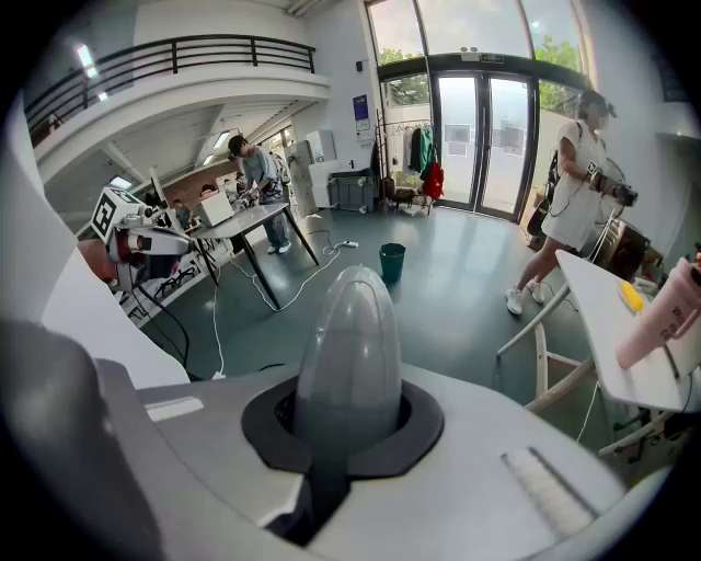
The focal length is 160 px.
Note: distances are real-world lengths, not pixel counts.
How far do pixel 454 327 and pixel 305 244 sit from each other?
1.510 metres

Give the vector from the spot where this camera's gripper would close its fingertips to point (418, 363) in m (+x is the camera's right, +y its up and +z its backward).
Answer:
(0.423, -0.468, -0.791)

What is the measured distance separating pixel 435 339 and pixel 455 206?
2783mm

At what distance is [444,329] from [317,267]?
136.4 centimetres

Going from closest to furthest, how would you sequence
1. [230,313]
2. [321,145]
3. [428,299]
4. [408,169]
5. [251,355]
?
[251,355] → [428,299] → [230,313] → [408,169] → [321,145]

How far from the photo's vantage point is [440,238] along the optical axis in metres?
1.966

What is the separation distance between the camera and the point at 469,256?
5.224ft

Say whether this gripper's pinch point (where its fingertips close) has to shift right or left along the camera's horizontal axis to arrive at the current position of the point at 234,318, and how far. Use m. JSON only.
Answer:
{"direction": "left", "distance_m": 1.091}

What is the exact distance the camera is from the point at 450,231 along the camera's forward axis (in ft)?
6.814

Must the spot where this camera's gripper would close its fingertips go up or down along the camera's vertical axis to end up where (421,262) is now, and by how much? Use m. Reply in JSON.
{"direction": "up", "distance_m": 0.206}

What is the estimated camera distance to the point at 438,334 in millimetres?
1014

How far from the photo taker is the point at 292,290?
156.5cm

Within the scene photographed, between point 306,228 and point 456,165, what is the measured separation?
2.863 metres

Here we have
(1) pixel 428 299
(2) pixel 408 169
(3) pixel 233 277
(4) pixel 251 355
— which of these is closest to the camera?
(4) pixel 251 355

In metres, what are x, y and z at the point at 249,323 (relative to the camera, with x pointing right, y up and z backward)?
(-0.891, -0.412, -1.307)

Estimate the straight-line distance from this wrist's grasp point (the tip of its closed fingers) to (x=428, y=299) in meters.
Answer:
1.326

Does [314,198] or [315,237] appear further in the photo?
[314,198]

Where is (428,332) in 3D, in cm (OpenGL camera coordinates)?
(53.6, -37.8, -104.1)

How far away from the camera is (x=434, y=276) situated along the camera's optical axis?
1448 millimetres

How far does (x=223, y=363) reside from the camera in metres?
1.019

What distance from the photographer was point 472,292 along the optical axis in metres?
1.231

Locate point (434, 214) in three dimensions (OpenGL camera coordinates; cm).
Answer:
(146.3, 109.7, -261.0)

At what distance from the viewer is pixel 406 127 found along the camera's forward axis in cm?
204.3

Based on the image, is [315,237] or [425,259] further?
[315,237]

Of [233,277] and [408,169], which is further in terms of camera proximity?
[408,169]

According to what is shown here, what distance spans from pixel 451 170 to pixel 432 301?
2610 mm

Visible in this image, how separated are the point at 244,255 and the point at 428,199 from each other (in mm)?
3208
